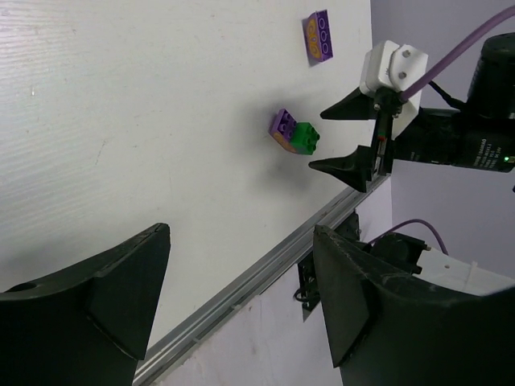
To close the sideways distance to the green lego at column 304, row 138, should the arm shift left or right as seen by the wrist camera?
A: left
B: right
B
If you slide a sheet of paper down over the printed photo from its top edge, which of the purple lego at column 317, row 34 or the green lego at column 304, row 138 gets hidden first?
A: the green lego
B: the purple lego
B
